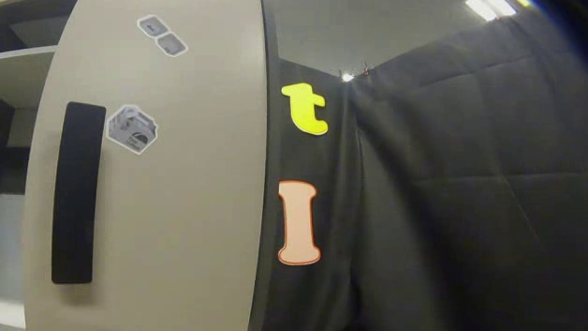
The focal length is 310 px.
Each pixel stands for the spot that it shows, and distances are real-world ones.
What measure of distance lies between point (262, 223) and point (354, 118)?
1050 millimetres

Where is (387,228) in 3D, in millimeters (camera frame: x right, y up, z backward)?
(337, -221, -999)

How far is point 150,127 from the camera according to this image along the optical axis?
0.270m

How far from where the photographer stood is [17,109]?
448mm

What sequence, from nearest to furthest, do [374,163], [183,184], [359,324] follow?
[183,184], [359,324], [374,163]

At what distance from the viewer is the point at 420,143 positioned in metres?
0.976

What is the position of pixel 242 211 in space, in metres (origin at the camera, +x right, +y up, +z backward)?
(-0.056, -0.057, -0.320)

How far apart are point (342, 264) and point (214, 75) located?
919 mm

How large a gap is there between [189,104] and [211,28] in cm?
13.9

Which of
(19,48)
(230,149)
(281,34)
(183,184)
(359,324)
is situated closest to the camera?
(183,184)

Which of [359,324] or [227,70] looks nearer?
[227,70]

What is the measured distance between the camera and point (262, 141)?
354 millimetres

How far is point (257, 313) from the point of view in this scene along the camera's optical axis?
12.35 inches

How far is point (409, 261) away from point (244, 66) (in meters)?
0.828

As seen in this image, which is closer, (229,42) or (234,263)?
(234,263)

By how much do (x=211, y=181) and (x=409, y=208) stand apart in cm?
82.2

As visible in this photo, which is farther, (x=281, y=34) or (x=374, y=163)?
(x=281, y=34)

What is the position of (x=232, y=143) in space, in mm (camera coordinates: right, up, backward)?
(-66, 27, -327)

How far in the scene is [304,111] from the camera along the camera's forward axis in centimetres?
119.5

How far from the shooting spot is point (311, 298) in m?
0.944

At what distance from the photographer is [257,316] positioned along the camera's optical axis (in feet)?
1.024

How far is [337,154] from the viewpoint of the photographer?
3.984 feet

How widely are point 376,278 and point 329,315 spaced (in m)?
0.235
